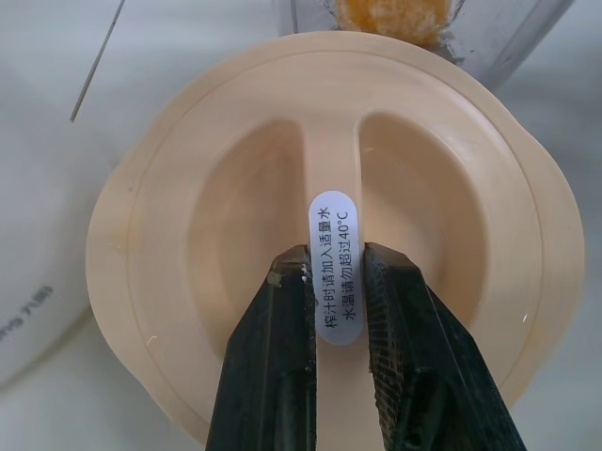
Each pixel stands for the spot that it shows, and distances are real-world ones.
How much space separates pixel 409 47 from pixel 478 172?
0.153 ft

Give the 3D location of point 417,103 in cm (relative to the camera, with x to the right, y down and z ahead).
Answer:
(3.6, -3.8, 11.5)

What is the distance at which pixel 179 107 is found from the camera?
115mm

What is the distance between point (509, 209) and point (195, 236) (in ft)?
0.31

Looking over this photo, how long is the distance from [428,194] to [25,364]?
0.17 meters

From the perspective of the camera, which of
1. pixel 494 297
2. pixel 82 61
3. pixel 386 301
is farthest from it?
pixel 82 61

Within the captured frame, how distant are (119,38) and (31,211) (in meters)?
0.15

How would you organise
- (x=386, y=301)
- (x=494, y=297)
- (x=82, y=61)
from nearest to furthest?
(x=386, y=301)
(x=494, y=297)
(x=82, y=61)

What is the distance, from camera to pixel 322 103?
11.3 cm

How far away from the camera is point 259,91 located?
0.12m

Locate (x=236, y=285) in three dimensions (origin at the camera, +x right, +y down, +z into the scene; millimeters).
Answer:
(-20, 19, 119)

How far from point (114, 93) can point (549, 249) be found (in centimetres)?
22.7

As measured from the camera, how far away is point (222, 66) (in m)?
0.12

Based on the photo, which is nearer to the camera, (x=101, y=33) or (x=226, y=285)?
(x=226, y=285)

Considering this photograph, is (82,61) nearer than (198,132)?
No

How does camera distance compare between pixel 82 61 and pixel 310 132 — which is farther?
pixel 82 61

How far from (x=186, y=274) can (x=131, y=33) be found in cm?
20.1

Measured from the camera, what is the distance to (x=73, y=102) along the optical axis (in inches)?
8.31

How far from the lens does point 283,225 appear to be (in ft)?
0.40

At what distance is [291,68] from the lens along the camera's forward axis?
116mm

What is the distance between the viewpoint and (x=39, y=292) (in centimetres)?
13.8

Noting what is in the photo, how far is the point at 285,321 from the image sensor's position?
0.07 m

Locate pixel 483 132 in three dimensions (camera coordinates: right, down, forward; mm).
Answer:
(57, -29, 114)
